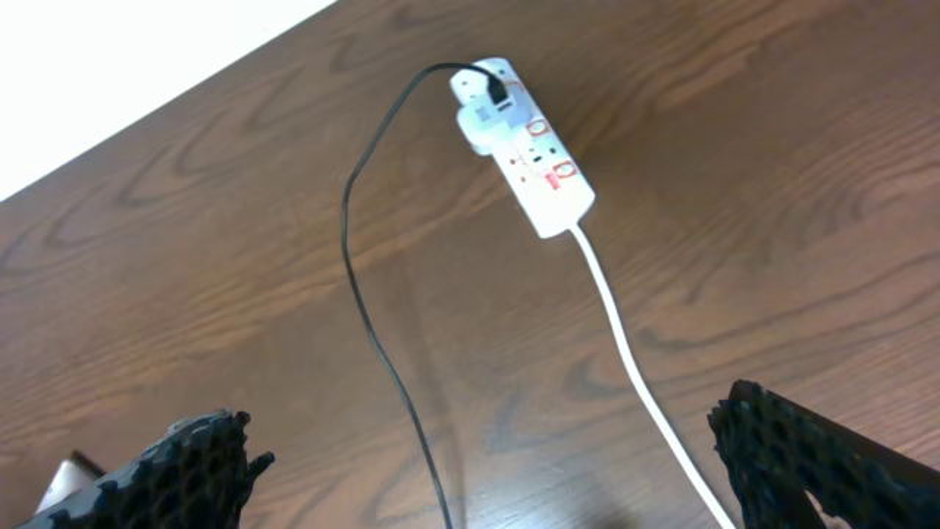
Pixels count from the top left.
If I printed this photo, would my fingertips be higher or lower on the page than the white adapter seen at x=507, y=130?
In the photo, the fingertips appear lower than the white adapter seen at x=507, y=130.
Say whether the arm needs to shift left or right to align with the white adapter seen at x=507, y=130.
In this image, the white adapter seen at x=507, y=130 sits on the gripper's right.
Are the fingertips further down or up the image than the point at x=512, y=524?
In the image, the fingertips appear further up.
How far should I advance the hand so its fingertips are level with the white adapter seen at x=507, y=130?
Only counting the approach direction, the white adapter seen at x=507, y=130 is forward of the fingertip plane by 0.408m.
